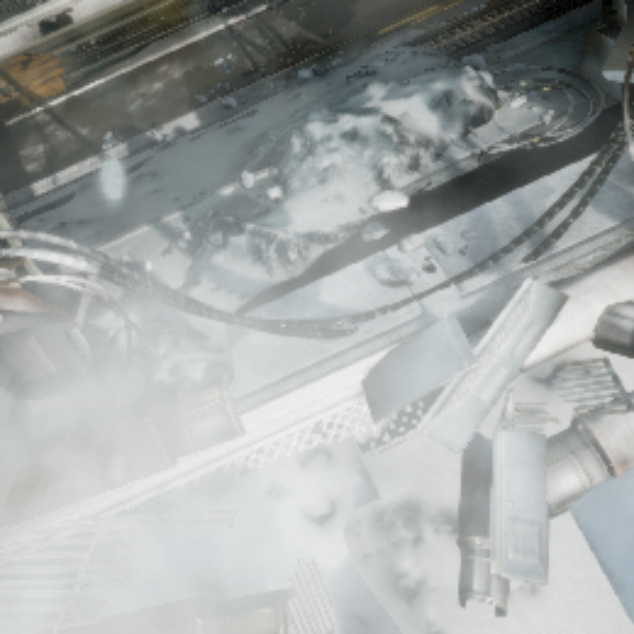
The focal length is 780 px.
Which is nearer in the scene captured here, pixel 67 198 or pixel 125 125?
pixel 67 198

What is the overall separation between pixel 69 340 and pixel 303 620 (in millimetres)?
1787

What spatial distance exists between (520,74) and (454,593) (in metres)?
3.21

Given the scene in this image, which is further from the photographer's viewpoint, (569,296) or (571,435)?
(569,296)

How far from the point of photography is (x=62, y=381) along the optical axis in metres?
4.35

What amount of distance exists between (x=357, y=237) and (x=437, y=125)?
3.20ft

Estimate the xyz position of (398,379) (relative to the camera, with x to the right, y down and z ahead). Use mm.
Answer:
(356, 248, 3786)

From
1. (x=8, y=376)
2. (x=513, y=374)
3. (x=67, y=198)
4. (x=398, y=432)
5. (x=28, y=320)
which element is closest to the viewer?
(x=28, y=320)

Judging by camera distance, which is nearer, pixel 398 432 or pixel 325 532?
pixel 325 532

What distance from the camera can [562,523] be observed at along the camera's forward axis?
3.56 meters

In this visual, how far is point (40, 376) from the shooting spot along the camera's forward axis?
4.29m

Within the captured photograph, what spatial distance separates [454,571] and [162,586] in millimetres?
1243

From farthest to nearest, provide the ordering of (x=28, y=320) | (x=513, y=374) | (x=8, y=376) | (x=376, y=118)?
(x=376, y=118), (x=8, y=376), (x=513, y=374), (x=28, y=320)

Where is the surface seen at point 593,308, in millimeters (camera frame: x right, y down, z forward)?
(1229, -79, 3774)

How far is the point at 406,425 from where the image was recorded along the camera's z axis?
395 cm

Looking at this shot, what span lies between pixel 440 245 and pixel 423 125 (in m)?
1.02

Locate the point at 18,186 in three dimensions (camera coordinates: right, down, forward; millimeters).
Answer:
(-2752, -1196, 6834)

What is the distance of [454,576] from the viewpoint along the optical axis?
347cm

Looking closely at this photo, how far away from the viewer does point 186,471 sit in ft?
12.7

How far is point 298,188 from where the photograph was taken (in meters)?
4.78

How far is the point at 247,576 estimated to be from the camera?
3.60m

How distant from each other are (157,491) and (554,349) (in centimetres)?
195

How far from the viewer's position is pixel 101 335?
4363mm
